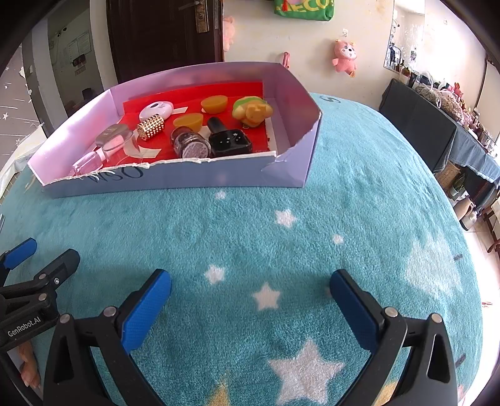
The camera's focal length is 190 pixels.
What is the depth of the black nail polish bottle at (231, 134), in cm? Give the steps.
Actual size ~ 3.3 cm
Edge pixels: (208, 138), (245, 133)
Size in pixels = sqrt((245 - 208)**2 + (138 - 133)**2) = 37 px
Depth = focal length * actual size / size in pixels = 190 * 3.3 / 37 = 16.9 cm
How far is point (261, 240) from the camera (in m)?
0.12
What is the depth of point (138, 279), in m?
0.11
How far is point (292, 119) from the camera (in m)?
0.17
